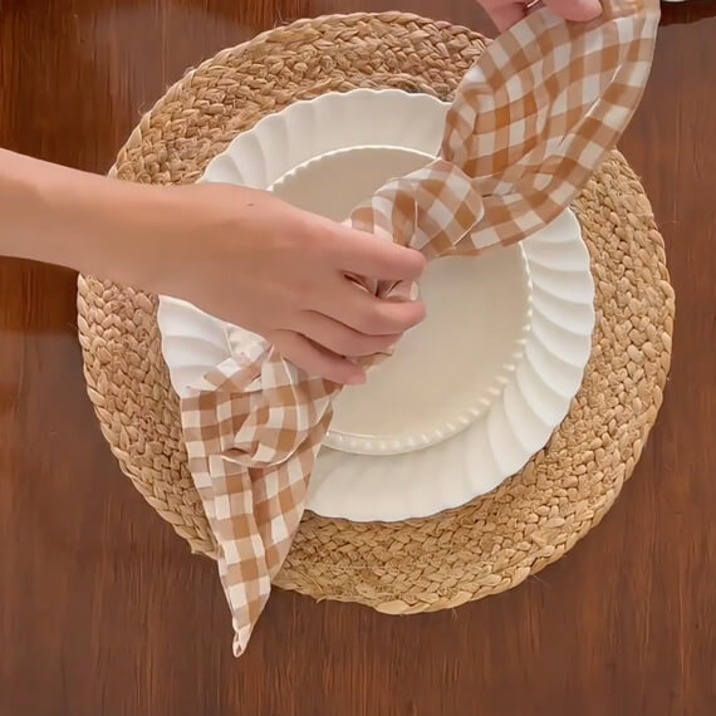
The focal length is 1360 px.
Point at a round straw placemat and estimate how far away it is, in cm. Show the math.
Location: (486, 520)
Opposite edges: (170, 93), (577, 540)
Span in the image = sqrt((577 - 170)^2 + (540 - 93)^2) = 605 px
Real span ≈ 38.0 cm
Distance from the camera = focal length * real span / span in the image = 1360 * 38.0 / 605 = 85.4 cm
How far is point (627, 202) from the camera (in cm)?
87.0
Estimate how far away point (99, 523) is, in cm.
88.6
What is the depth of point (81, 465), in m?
0.892
